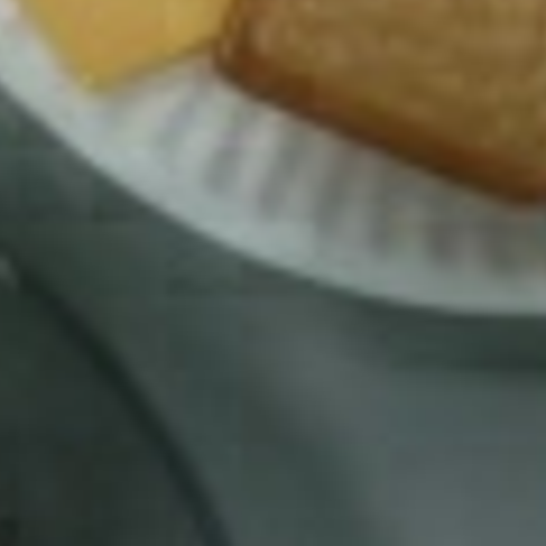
1. Who is nearer to the camera, the point at <106, 124> or the point at <198, 458>? Answer in a sentence.
The nearer one is the point at <106, 124>.
2. At what distance from the camera does the point at <411, 263> appear (cm)? Roughly is fine. Answer in a sentence.
I'd estimate 22 cm.
3. Based on this photo, what's the distance between the point at <106, 124> and the point at <23, 319> (cm)? Roughly is fine. Answer in a sentence.
It comes to 5 cm.
4. is the point at <4, 467> more distant from the lens than the point at <541, 180>
Return a boolean.
true
5. If you stretched a string from the point at <513, 513> straight to the point at <198, 458>, how long would it be (cm)? Roughly is fine. Tell me briefly.
About 6 cm apart.
6. For this image, determine the depth of the point at <513, 513>. Report lengths in cm. Roughly is fine. Tell me briefly.
Depth: 25 cm.
7. Estimate how far from the lens the point at <23, 319> is. Report lengths in cm. Roughly is fine. Tell me briefly.
About 25 cm.
